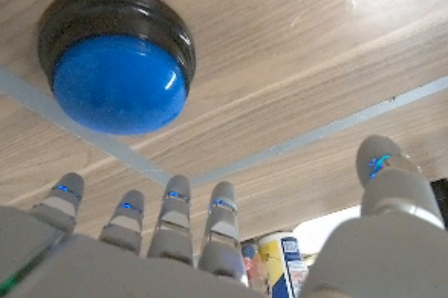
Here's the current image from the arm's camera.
Is the blue button's width bigger than 100 mm? Answer yes or no. Answer: No
Give me the depth of the blue button. Reply in plain English. Answer: The blue button lies at roughly 182 mm from the camera.
